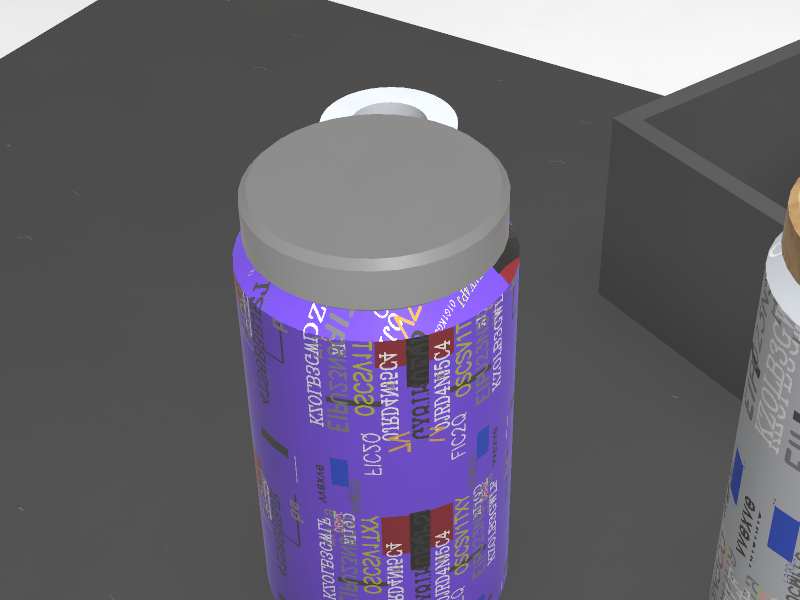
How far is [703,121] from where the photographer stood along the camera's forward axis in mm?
512

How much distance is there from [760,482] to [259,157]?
14.7cm

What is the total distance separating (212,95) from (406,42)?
0.321 feet

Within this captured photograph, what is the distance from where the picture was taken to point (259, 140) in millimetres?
626

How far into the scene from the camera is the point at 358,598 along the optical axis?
392 millimetres

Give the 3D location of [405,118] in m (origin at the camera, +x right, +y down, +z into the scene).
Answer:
(0.001, -0.046, 0.372)

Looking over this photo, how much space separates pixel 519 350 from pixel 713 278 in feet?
0.243

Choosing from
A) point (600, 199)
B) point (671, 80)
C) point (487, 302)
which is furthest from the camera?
point (671, 80)

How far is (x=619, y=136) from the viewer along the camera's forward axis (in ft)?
1.622

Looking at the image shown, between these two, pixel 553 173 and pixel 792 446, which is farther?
pixel 553 173

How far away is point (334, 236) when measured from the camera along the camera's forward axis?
33.3 centimetres

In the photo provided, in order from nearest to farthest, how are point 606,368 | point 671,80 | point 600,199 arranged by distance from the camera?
1. point 606,368
2. point 600,199
3. point 671,80

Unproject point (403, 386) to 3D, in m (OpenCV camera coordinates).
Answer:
(0.001, 0.020, 0.345)

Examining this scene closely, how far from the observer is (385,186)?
0.349 meters

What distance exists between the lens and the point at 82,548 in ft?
1.469

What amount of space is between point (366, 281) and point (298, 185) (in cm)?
3.6

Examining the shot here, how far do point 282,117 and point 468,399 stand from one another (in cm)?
30.9

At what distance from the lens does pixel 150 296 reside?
54.4 centimetres

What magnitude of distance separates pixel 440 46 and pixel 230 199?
150 mm

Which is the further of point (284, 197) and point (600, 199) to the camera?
point (600, 199)

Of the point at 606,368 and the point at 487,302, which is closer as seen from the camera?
the point at 487,302

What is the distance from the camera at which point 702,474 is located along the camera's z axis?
0.467m

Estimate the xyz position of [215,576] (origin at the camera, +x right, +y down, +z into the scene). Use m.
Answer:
(-0.055, 0.082, 0.438)
